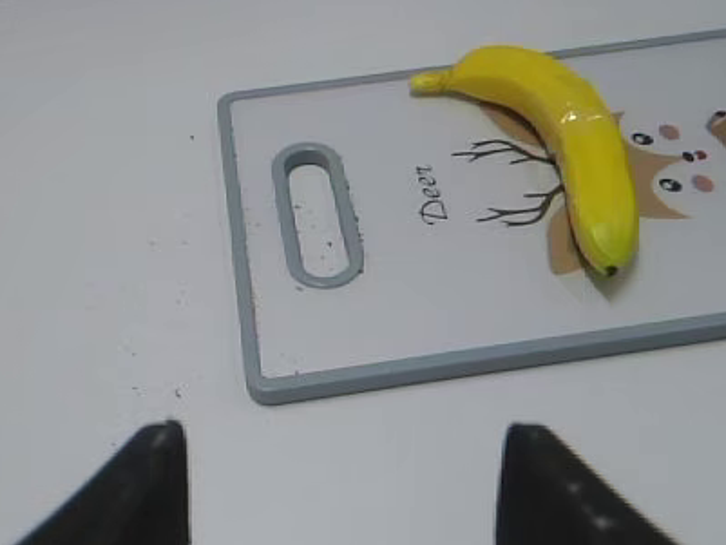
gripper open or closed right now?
Open
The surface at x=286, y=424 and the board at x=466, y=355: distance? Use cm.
9.0cm.
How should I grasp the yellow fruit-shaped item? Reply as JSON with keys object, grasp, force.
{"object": "banana", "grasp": "across the middle of the body, jaws on either side of the curve", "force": "gentle"}
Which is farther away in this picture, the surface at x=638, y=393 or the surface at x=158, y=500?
The surface at x=638, y=393.
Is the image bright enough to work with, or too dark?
It's bright enough, with the main items clearly visible.
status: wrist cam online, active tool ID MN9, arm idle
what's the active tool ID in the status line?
MN9
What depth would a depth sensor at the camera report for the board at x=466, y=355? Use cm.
42.1cm.
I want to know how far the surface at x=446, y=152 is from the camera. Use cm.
51.7cm.
